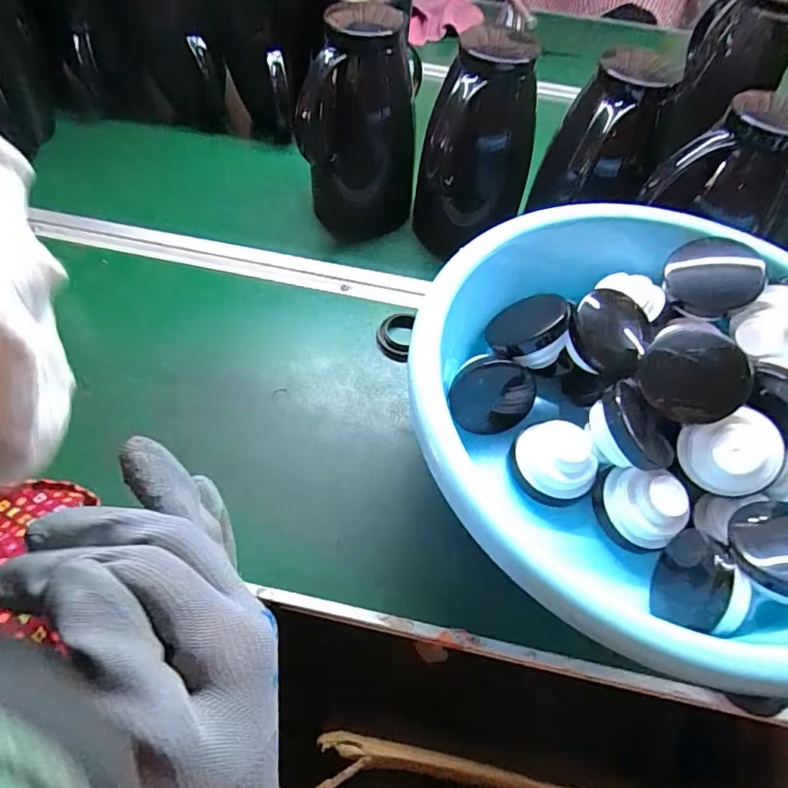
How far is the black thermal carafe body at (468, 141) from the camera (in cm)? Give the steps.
Endpoints: (495, 23), (447, 260)
Real span ≈ 25.4 cm
Apparent span = sqrt((495 - 447)^2 + (260 - 23)^2) = 242 px
Focal length ≈ 510 px
Depth = focal length * real span / apparent span = 510 * 25.4 / 242 = 53.5 cm
